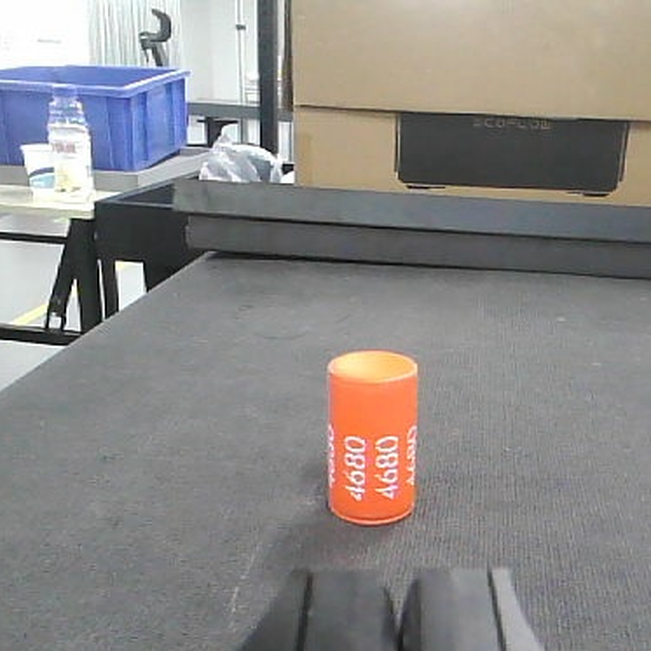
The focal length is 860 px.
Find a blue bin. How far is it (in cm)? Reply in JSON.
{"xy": [133, 105], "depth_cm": 151.4}
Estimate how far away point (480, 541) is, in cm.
42.4
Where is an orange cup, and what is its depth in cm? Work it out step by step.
Location: (374, 384)
Edge pixels: (372, 351), (372, 524)
Size in the image = 524 − 351 = 173 px
Physical size ≈ 8.7 cm
Depth = focal length × physical size ÷ size in the image = 860 × 8.7 ÷ 173 = 43.2 cm
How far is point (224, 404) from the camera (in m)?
0.574
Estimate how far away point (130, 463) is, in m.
0.492
